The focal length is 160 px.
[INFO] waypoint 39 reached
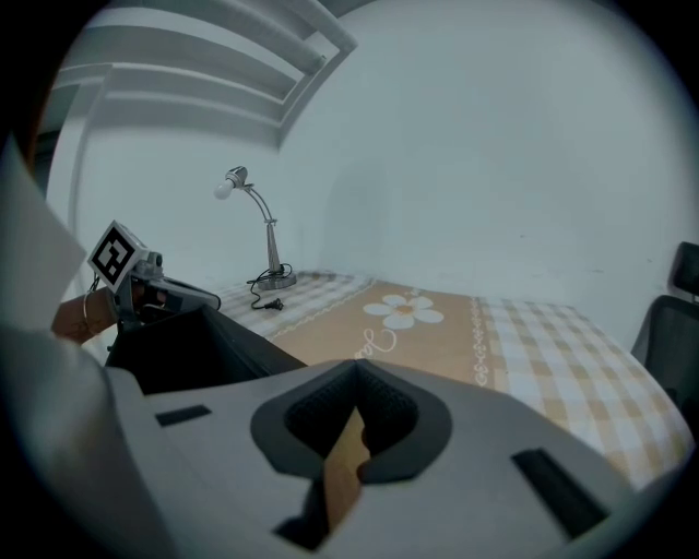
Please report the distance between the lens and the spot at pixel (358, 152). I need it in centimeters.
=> 50.8 cm.
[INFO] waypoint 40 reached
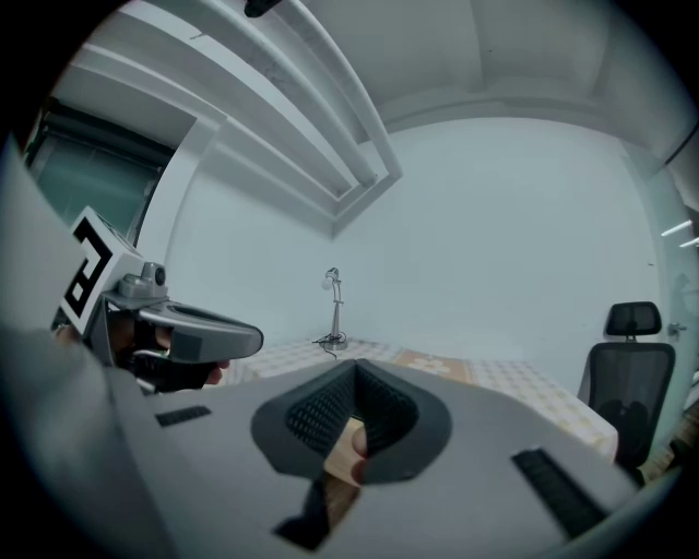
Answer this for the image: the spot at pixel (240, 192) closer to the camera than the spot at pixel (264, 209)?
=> Yep.
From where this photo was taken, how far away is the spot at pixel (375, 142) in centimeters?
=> 77.7 cm.
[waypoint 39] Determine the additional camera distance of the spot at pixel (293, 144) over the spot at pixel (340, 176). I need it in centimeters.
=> 9.7 cm.
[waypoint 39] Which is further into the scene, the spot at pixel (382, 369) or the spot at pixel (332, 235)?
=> The spot at pixel (332, 235).
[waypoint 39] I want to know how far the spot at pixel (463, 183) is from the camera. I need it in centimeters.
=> 36.8 cm.
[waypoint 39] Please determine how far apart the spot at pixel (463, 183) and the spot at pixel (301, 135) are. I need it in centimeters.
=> 75.0 cm.
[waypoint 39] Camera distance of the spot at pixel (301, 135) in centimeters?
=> 63.0 cm.
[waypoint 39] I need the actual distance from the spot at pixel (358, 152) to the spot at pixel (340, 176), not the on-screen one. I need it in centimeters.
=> 11.4 cm.
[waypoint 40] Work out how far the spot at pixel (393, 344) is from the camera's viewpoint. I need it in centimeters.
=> 87.8 cm.
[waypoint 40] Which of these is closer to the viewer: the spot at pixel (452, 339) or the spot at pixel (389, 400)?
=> The spot at pixel (389, 400).
